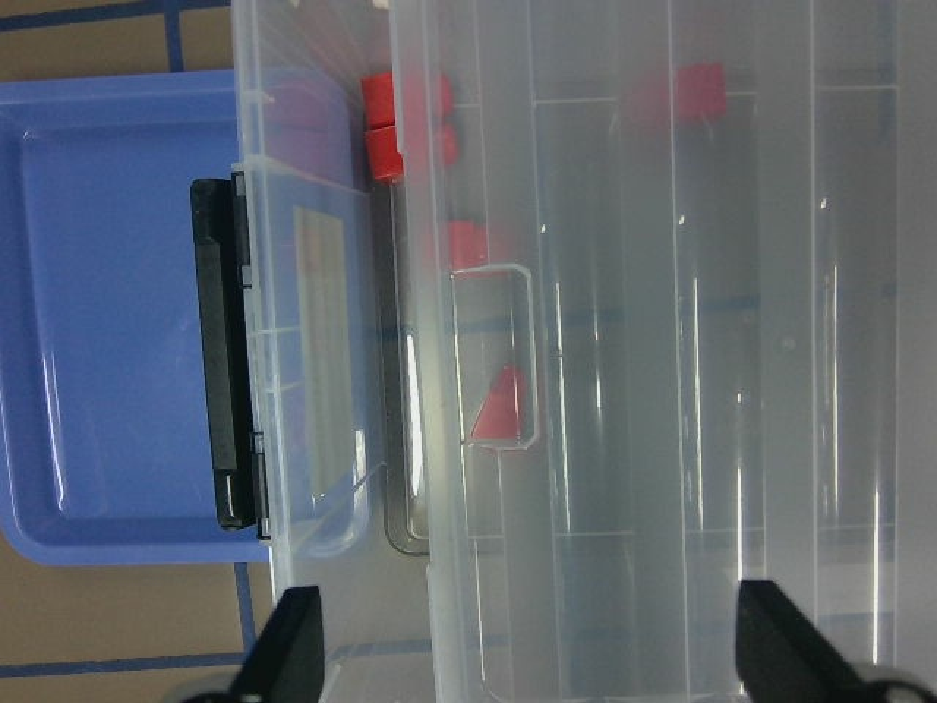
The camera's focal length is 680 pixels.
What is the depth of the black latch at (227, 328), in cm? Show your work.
Real span ≈ 17.2 cm
Edge pixels: (217, 179), (242, 528)
Span in pixels = √((242 − 217)² + (528 − 179)²) = 350 px
Distance from the camera = focal length × real span ÷ span in pixels = 680 × 17.2 ÷ 350 = 33.4 cm
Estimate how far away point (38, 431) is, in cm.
48.5
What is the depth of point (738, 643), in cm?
14.6
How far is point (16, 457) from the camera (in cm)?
47.0
